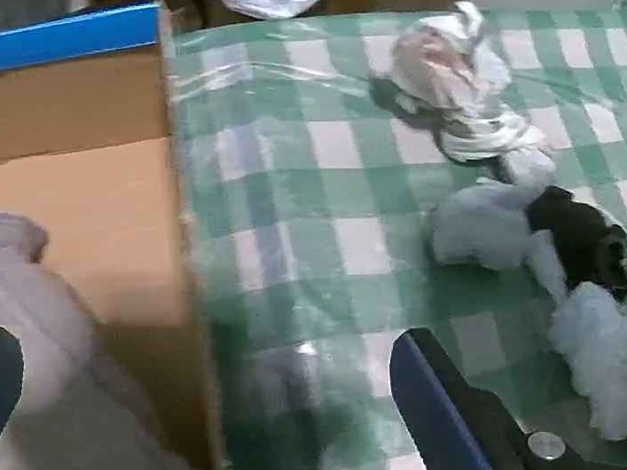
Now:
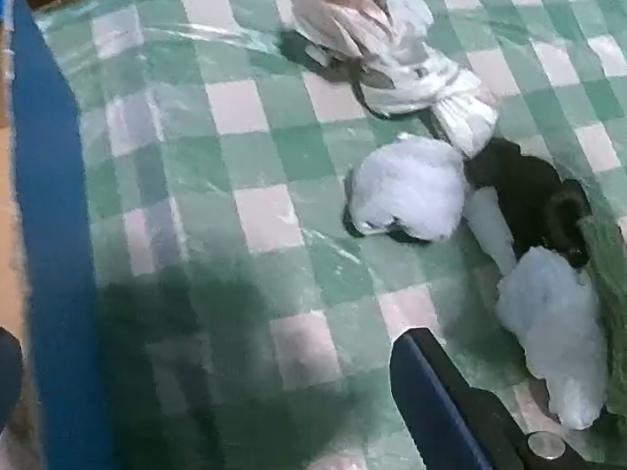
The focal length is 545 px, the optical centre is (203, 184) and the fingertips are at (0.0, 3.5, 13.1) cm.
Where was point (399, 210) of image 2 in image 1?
[477, 244]
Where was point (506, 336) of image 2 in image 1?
[556, 358]
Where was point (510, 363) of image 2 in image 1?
[557, 381]
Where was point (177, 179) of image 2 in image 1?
[286, 205]
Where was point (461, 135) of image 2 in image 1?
[524, 181]
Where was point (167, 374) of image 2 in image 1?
[272, 380]
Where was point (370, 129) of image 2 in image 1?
[448, 172]
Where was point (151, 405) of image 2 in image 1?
[256, 408]
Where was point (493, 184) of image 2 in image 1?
[549, 227]
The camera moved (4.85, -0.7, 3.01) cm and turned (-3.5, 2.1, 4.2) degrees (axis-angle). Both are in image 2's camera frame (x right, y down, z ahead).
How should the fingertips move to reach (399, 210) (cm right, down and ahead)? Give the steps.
Match in image 1: (477, 244)
Lens distortion: too large to triangulate
Depth by eye ≈ 24.3 cm
Right of the camera ≈ 9.1 cm
Down from the camera ≈ 1.2 cm
From the fingertips = (right, down, depth) − fingertips = (9.1, 1.2, 24.3) − (0.0, 3.5, 13.1) = (9.1, -2.3, 11.2) cm
Between the fingers? no
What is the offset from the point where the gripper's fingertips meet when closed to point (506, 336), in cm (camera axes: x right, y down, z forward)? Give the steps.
Match in image 1: (556, 358)
Lens distortion: too large to triangulate
Depth by eye ≈ 24.9 cm
Right of the camera ≈ 16.1 cm
Down from the camera ≈ 8.1 cm
From the fingertips = (right, down, depth) − fingertips = (16.1, 8.1, 24.9) − (0.0, 3.5, 13.1) = (16.1, 4.6, 11.8) cm
Between the fingers? no
